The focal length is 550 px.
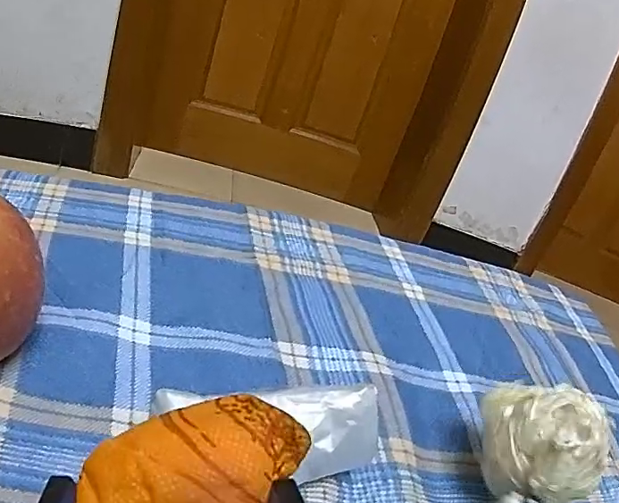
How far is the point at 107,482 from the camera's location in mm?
98

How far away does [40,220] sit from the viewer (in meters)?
0.249

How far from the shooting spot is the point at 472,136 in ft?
4.949

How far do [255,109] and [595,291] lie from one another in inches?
62.19

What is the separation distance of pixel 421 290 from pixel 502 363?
2.47 inches

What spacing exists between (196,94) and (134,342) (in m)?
1.520

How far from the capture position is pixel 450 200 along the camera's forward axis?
63.77 inches

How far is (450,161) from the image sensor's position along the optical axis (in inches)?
60.50

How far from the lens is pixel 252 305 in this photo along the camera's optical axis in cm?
24.6

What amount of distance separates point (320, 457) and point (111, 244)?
14.7 centimetres

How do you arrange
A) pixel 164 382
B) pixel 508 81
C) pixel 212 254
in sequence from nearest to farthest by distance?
pixel 164 382
pixel 212 254
pixel 508 81

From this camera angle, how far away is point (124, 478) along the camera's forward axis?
0.322 ft

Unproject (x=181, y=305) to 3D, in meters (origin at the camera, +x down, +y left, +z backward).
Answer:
(0.023, 0.055, -0.231)

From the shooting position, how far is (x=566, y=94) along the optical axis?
144.9 cm

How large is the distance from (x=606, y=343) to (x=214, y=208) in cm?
29.3

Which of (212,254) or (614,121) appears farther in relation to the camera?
(614,121)

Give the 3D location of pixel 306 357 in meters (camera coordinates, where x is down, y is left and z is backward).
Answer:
(0.045, 0.001, -0.230)

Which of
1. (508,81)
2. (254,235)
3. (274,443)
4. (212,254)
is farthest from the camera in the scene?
(508,81)

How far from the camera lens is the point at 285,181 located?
5.829 feet

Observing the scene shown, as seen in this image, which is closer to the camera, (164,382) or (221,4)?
(164,382)

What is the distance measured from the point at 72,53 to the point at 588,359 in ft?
4.459

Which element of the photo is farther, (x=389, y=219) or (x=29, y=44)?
(x=389, y=219)

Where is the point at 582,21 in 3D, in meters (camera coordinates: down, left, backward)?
(-0.670, -0.804, -1.332)
